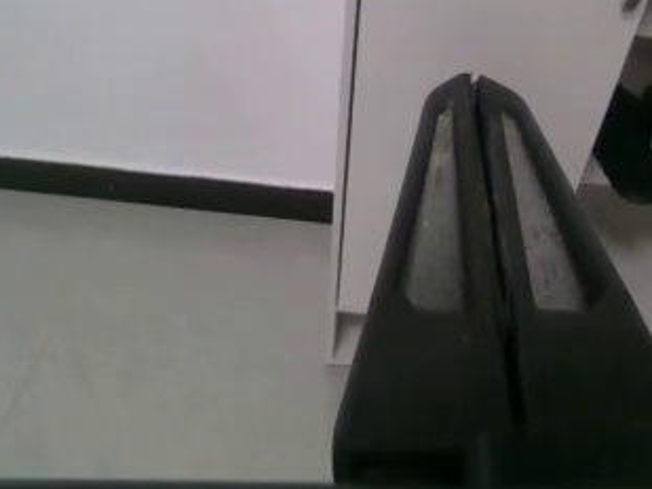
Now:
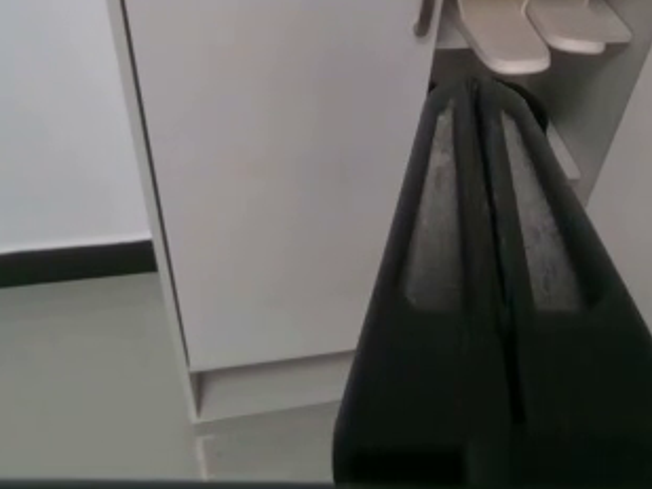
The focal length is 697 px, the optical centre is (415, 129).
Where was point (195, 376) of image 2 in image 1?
[340, 316]
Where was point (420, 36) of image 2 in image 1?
[627, 12]
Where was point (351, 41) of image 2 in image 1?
[559, 6]
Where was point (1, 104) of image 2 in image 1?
[218, 39]
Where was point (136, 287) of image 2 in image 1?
[295, 231]
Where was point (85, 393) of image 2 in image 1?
[239, 314]
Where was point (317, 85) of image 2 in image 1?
[518, 45]
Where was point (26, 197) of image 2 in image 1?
[220, 128]
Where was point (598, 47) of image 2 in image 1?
out of view
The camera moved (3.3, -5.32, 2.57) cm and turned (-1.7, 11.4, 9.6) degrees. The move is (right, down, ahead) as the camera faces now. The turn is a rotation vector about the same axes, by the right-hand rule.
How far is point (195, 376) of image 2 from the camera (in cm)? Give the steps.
Same point in image 1: (340, 316)
Lens distortion: small
Without the rotation = (340, 316) rotated by (1.7, -11.4, -9.6) degrees = (229, 323)
Disparity in y = 323 - 376 = -53 px
Pixels from centre = 323 - 129 = 194 px
Depth = (focal length · move down - pixels from centre · move ahead) / disparity = (697 · (-5.32) - 194 · 2.57) / (-53) = (-3708.04 - 498.58) / (-53) = -4206.62 / (-53) = 79.4 cm
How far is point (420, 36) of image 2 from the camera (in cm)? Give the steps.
Same point in image 1: (627, 12)
Lens distortion: small
Without the rotation = (627, 12) rotated by (1.7, -11.4, -9.6) degrees = (461, -26)
Disparity in y = -26 - 36 = -62 px
Pixels from centre = -26 - 129 = -155 px
Depth = (focal length · move down - pixels from centre · move ahead) / disparity = (697 · (-5.32) - (-155) · 2.57) / (-62) = (-3708.04 - (-398.35)) / (-62) = -3309.69 / (-62) = 53.4 cm
